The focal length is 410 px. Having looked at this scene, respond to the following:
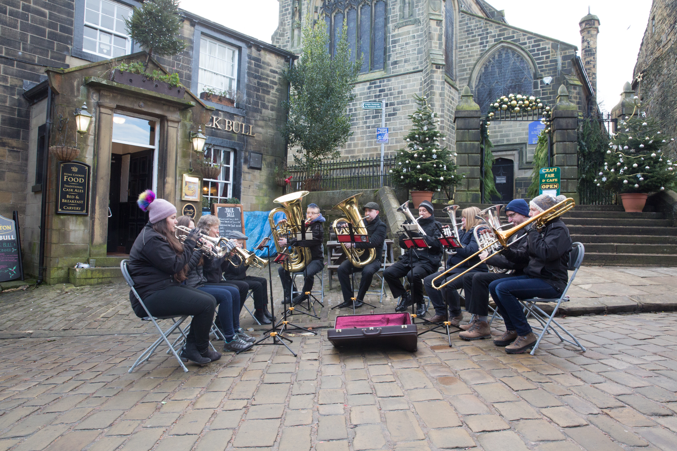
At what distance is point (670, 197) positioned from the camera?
398 inches

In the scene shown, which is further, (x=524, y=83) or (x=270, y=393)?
(x=524, y=83)

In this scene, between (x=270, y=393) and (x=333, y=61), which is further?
(x=333, y=61)

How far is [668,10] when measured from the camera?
18016mm

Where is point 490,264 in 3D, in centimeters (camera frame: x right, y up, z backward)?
(177, -45, -480)

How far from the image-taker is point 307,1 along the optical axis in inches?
827

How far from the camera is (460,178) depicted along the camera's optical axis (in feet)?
37.4

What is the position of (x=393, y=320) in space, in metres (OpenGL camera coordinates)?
(0.63, -1.08, -4.68)

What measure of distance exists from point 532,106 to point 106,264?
13.7 metres

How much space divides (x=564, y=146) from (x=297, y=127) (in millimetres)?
8247

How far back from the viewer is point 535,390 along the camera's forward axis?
3.13 metres

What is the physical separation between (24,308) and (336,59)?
12032 mm

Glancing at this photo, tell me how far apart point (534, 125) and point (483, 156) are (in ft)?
26.7

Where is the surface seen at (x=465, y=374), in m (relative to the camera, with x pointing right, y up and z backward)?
(1.09, -1.28, -3.55)

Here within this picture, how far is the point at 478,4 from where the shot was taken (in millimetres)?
24250

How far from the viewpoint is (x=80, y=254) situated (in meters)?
8.42

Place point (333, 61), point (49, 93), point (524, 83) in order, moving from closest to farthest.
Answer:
point (49, 93) < point (333, 61) < point (524, 83)

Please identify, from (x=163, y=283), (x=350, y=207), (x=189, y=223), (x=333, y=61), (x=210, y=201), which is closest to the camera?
(x=163, y=283)

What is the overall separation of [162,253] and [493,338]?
3.63 meters

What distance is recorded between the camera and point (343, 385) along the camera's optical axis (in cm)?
339

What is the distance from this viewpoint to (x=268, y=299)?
6.86 meters

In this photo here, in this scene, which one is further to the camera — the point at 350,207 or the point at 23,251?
the point at 23,251

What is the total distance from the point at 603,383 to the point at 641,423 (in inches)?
26.9
